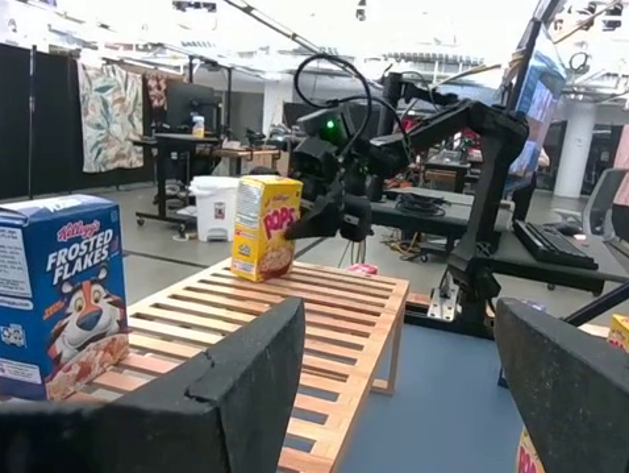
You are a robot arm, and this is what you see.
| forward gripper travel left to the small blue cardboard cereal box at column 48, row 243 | 140 mm |
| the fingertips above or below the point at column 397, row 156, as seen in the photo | below |
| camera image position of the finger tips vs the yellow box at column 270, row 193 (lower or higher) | lower |
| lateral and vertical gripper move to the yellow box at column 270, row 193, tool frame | left by 121 mm, down by 63 mm |
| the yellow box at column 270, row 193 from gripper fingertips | 420 mm |
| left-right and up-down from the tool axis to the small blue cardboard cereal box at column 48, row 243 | left by 200 mm, down by 32 mm |
